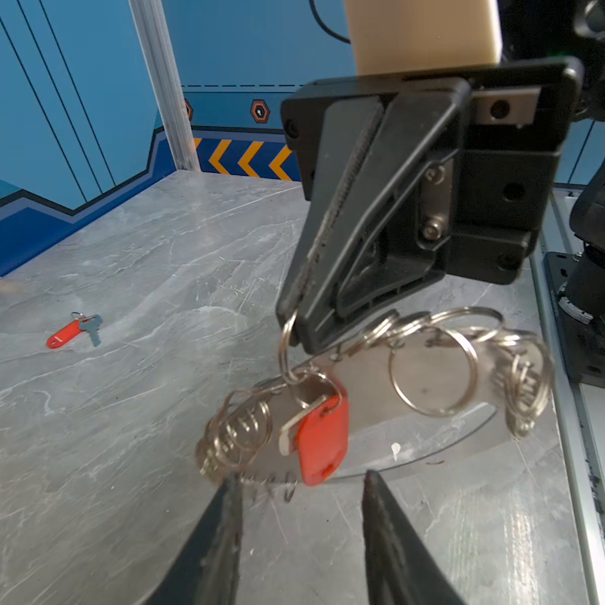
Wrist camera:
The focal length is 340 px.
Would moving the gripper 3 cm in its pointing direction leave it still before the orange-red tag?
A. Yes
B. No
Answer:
B
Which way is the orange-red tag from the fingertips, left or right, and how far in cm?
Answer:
0.7 cm to the right.
